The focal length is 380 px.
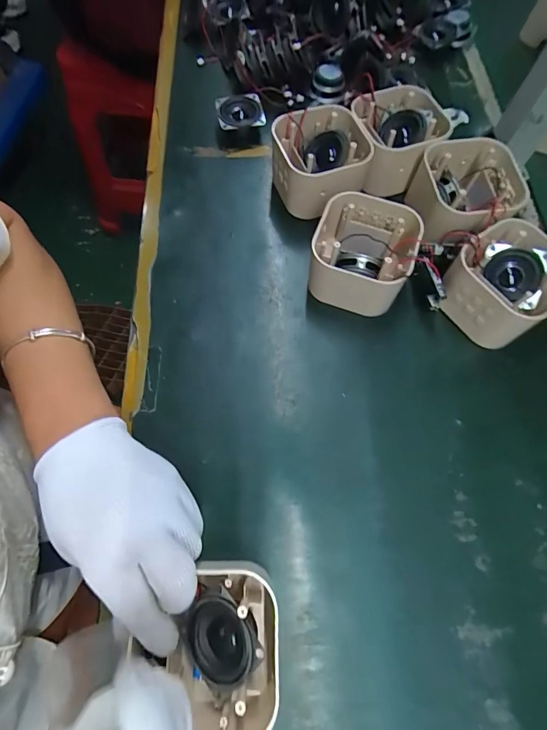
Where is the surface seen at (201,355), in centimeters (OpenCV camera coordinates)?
(-6.7, -0.9, 35.2)

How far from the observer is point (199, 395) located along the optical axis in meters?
0.339

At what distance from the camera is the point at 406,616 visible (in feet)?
0.924

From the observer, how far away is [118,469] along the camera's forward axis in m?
0.249

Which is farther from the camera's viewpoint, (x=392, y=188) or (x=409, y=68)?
(x=409, y=68)

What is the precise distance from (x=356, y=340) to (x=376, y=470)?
12.0cm

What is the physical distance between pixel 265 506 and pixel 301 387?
0.106 metres

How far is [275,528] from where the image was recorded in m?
0.302

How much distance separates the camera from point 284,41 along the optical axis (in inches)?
18.54

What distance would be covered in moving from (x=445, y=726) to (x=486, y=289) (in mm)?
321

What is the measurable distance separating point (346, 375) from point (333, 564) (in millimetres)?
156

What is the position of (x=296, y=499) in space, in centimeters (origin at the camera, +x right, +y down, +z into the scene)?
(1.9, 11.0, 31.0)

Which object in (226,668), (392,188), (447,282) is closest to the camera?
(226,668)

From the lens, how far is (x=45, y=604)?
0.323 meters

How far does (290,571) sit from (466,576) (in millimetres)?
135

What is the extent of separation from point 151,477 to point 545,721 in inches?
12.35

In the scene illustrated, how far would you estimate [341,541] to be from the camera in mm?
302

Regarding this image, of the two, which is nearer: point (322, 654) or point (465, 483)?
point (322, 654)

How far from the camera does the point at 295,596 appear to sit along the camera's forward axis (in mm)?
283

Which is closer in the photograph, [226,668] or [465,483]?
[226,668]

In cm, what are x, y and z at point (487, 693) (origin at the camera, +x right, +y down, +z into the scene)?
(14.8, 22.8, 26.4)

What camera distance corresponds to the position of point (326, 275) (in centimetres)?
33.7

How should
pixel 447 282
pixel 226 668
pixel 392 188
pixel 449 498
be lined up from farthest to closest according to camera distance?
pixel 392 188 → pixel 447 282 → pixel 449 498 → pixel 226 668
